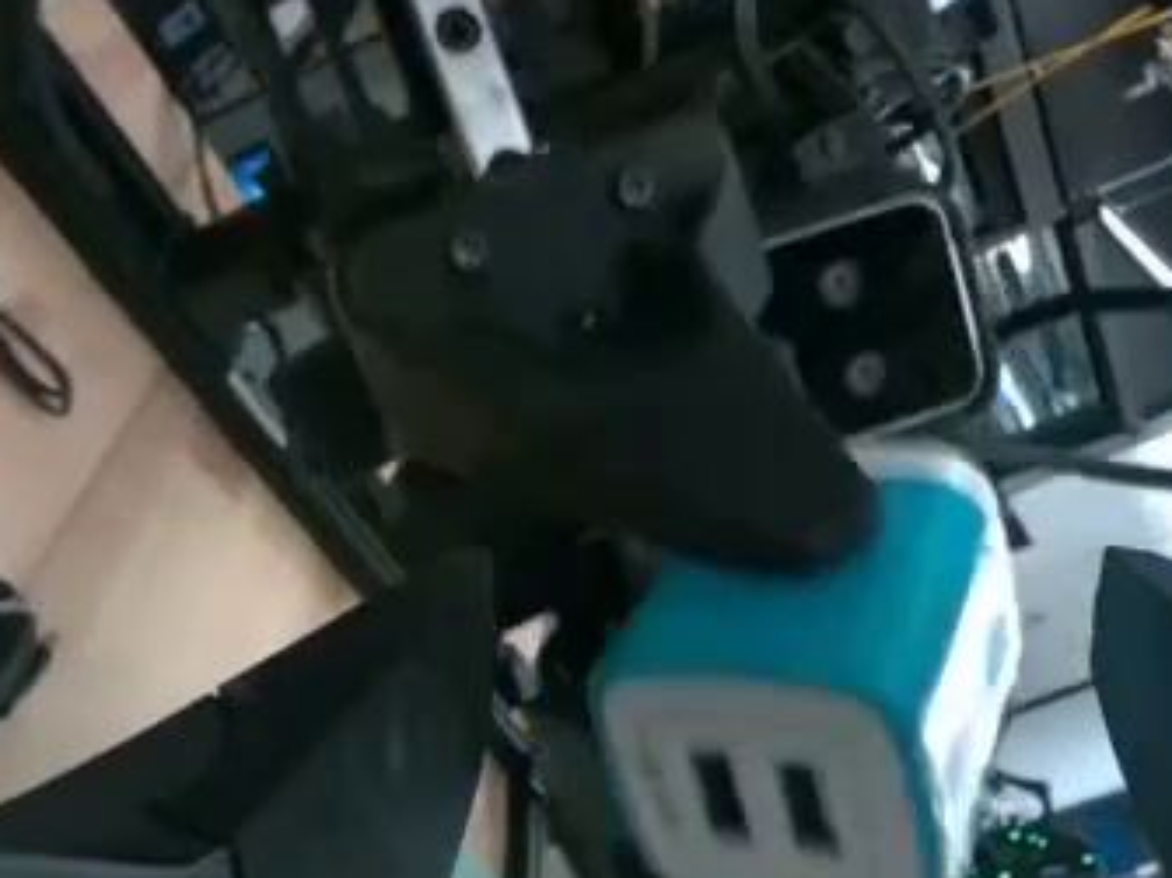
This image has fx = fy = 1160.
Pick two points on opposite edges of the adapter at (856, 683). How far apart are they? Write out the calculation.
Actual size ≈ 3.6 cm
Edge pixels: (619, 628), (1001, 717)
Size in the image = √((1001 − 619)² + (717 − 628)²) = 392 px
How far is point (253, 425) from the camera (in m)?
0.588
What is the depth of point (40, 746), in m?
0.399
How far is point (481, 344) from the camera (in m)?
0.135
